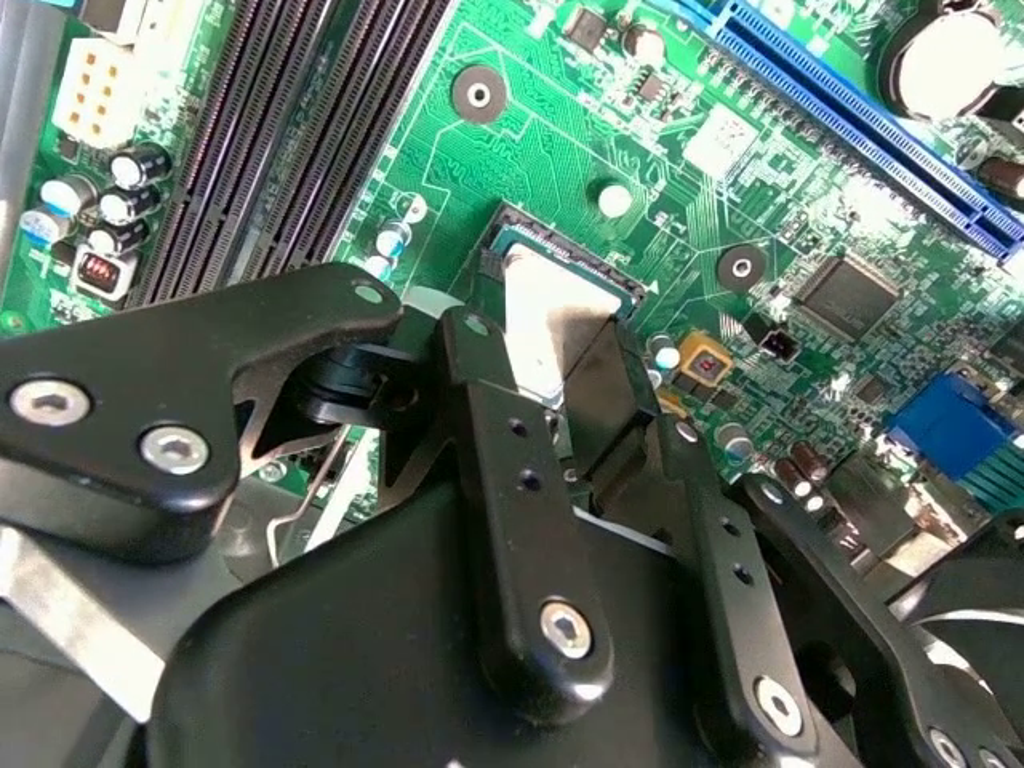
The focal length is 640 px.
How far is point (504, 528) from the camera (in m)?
0.073
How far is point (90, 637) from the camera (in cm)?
6.1
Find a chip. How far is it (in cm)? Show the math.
Pixel: (844, 296)
Edges: (824, 327), (868, 272)
Size in pixels = sqrt((868 - 824)**2 + (327 - 272)**2) = 70 px
Actual size ~ 1.7 cm
Distance from the camera = focal length * actual size / size in pixels = 640 * 1.7 / 70 = 15.5 cm
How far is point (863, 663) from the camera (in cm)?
9.4
